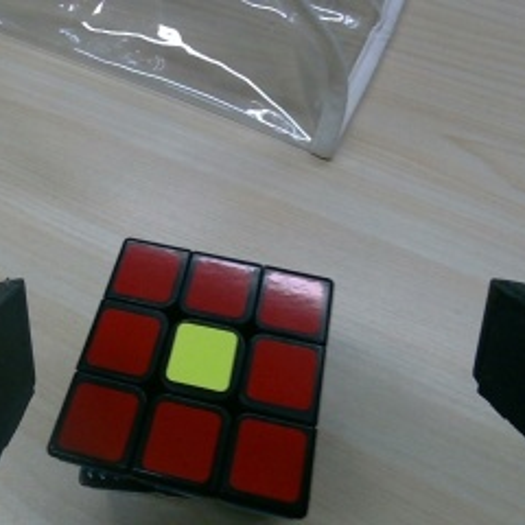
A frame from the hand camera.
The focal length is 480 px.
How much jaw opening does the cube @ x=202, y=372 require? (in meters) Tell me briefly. 0.055 m wide.
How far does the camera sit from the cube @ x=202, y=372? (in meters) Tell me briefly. The camera is 0.109 m from the cube @ x=202, y=372.
